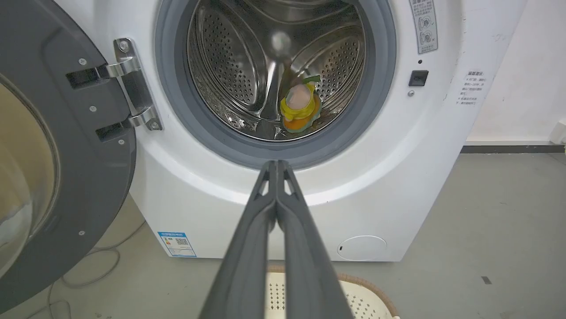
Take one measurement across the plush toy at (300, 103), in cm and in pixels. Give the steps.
Real size ≈ 12.2 cm
Endpoints: (280, 105), (320, 103)
Apparent size = √((320 - 280)² + (105 - 103)²) = 40 px
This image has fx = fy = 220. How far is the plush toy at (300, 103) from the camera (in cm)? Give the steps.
Distance = focal length · real size / apparent size = 220 · 12.2 / 40 = 67.1 cm
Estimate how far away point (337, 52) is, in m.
0.632
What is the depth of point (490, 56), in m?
0.261
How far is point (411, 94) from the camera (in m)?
0.314
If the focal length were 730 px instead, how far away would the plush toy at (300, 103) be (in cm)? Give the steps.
Distance = focal length · real size / apparent size = 730 · 12.2 / 40 = 222.7 cm
